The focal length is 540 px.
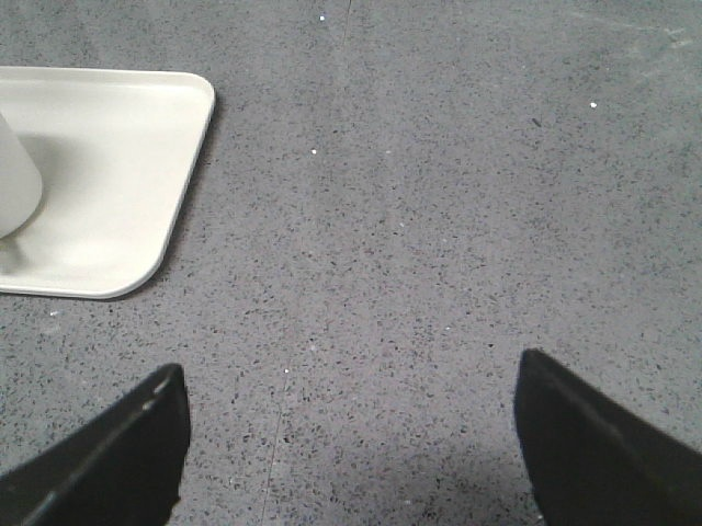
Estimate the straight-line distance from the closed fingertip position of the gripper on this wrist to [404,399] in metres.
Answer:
0.198

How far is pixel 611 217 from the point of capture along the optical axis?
377mm

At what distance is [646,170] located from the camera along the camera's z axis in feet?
1.316

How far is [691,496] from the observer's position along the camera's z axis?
0.064 m

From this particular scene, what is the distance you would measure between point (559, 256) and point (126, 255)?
0.947 ft

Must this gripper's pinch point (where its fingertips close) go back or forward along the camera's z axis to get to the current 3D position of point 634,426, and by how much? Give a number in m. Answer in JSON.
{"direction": "back", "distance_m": 0.033}

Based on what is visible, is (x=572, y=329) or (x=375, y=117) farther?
(x=375, y=117)

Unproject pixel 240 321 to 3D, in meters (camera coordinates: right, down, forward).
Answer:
(-0.066, 0.044, 0.336)

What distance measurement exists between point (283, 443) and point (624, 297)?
8.87 inches

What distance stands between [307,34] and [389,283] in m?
0.286

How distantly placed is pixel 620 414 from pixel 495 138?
1.191 feet

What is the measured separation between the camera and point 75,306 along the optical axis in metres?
0.345

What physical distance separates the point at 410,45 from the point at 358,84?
0.074m

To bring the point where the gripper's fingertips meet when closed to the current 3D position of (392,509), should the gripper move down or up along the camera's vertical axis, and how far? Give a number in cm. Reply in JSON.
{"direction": "down", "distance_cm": 9.8}

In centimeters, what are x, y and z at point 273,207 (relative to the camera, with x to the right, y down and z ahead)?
(-5.3, -3.1, 38.9)

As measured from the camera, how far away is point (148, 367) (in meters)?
0.319

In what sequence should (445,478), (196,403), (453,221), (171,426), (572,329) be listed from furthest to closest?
(453,221) → (572,329) → (196,403) → (445,478) → (171,426)

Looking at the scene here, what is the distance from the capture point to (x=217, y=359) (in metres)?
0.321

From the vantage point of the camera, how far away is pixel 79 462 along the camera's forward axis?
7.7cm

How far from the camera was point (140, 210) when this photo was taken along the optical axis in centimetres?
38.8

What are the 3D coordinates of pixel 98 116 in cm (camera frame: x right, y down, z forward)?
(-20.5, -11.0, 44.7)

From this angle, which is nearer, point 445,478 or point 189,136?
point 445,478

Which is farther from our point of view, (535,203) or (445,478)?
(535,203)

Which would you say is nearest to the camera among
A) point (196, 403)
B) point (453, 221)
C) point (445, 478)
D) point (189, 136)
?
point (445, 478)

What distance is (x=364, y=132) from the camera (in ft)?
1.420

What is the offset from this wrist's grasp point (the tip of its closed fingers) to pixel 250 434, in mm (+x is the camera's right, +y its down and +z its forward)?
(-56, 68, 179)
